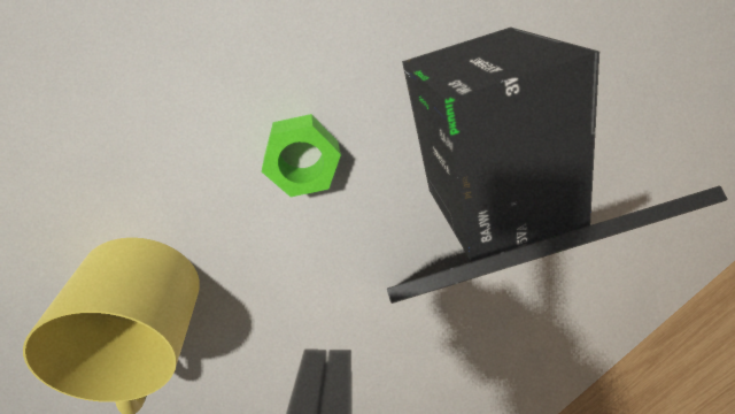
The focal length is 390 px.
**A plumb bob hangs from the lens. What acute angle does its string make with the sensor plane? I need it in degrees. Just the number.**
58

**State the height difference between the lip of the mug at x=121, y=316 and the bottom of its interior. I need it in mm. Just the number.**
58

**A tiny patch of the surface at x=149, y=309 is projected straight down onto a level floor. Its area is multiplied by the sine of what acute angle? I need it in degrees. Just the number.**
0

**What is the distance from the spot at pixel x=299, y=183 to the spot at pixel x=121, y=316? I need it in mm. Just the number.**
165

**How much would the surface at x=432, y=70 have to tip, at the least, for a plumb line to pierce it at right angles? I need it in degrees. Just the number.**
90

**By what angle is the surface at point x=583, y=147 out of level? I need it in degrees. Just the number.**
0

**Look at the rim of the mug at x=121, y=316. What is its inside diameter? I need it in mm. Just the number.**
70

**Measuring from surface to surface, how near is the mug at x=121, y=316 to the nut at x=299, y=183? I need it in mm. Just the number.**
88

